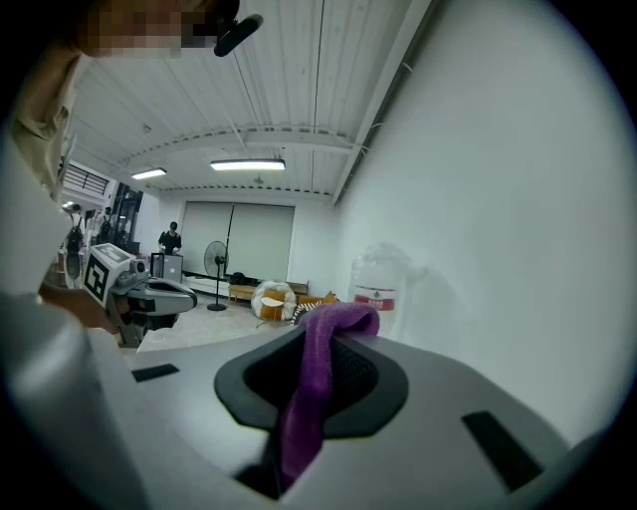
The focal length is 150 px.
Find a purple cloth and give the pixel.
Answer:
[317,383]

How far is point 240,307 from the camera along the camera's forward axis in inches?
125.01

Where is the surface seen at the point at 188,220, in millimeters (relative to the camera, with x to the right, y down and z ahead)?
(-4035, -989, 3763)

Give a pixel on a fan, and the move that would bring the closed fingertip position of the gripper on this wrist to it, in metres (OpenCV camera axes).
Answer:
(214, 261), offset (-2.205, 0.141, 2.720)

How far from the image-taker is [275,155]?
2.25m

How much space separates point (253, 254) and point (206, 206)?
2192mm

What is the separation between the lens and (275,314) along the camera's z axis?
2743 millimetres

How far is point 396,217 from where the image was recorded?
954 mm

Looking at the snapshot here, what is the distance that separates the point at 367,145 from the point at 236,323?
342.8 cm

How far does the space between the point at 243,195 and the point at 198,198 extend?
1561 mm

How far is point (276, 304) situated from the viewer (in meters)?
2.45

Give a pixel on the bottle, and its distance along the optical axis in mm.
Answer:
(383, 283), 633 mm

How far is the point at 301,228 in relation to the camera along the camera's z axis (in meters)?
3.69

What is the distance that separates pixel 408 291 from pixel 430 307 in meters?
0.18

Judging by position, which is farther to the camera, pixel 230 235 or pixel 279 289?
pixel 230 235

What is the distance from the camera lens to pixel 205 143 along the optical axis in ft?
5.31

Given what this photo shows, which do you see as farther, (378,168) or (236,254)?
(236,254)

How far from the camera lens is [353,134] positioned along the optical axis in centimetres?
163.8

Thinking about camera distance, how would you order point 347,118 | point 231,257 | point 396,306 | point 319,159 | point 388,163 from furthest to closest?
point 231,257 > point 319,159 > point 347,118 > point 388,163 > point 396,306

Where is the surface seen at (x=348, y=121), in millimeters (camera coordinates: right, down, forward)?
(364, -1561, 1426)
